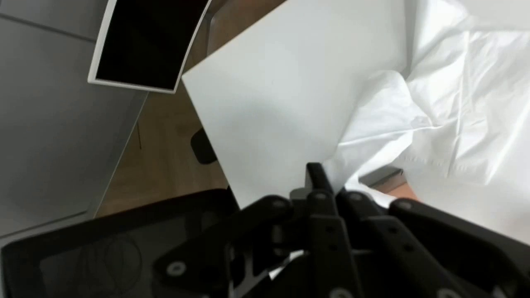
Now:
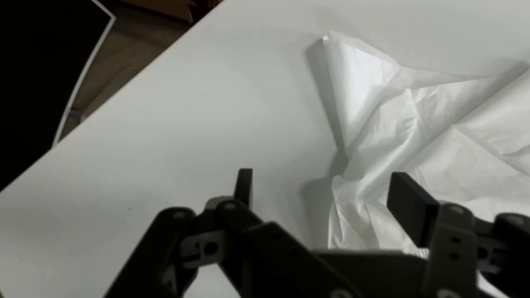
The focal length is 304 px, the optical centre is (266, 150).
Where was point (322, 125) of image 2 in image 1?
[402, 48]
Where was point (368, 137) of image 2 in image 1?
[427, 58]
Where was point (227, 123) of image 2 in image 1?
[341, 37]
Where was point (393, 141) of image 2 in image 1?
[443, 63]
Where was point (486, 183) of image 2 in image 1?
[498, 101]
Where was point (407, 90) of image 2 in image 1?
[466, 31]
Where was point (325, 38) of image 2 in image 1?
out of view
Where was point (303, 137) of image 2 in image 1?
[387, 53]
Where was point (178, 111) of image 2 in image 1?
[311, 26]
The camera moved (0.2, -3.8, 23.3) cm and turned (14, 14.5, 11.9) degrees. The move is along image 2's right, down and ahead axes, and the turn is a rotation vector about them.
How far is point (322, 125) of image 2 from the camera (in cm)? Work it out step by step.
Match in image 1: (402, 48)
Lens distortion: small
With the camera's turn undone = (402, 48) rotated by (-14, -14.5, -11.9) degrees = (299, 115)
Shift in x = 299 - 322 = -23 px
Pixels from centre = 299 - 266 = 33 px
Depth = (focal length × move right - pixels from centre × move ahead) / shift = (304 × 0.2 - 33 × 23.3) / (-23) = (60.8 - 768.9) / (-23) = -708.1 / (-23) = 30.8 cm
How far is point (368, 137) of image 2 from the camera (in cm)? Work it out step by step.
Match in image 1: (427, 58)
Lens distortion: small
With the camera's turn undone = (427, 58) rotated by (-14, -14.5, -11.9) degrees = (322, 120)
Shift in x = 322 - 368 = -46 px
Pixels from centre = 322 - 266 = 56 px
Depth = (focal length × move right - pixels from centre × move ahead) / shift = (304 × 0.2 - 56 × 23.3) / (-46) = (60.8 - 1304.8) / (-46) = -1244 / (-46) = 27.0 cm
